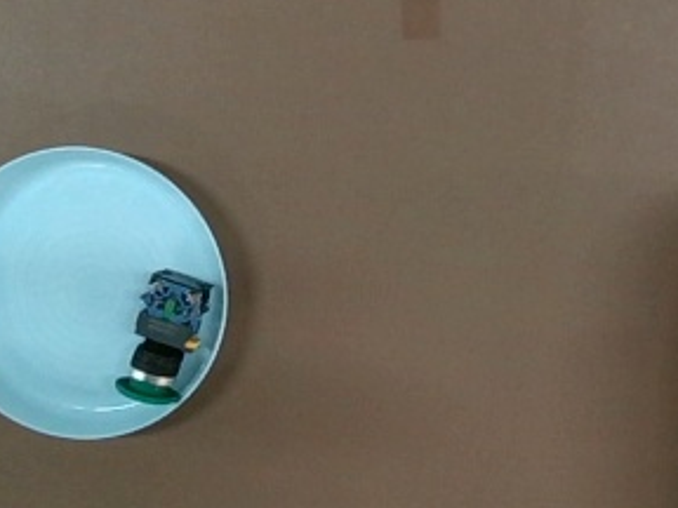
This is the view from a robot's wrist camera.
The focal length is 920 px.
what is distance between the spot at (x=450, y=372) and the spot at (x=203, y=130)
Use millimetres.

Roughly 220 mm.

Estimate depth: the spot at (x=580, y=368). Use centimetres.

Roughly 57.3 cm.

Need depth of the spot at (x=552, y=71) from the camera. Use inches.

21.8 in from the camera.

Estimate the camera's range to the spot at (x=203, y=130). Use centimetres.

That's 59.3 cm.

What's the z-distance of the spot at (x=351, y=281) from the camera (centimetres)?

Roughly 58.9 cm from the viewpoint.

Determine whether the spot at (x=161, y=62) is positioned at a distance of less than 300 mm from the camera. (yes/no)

no

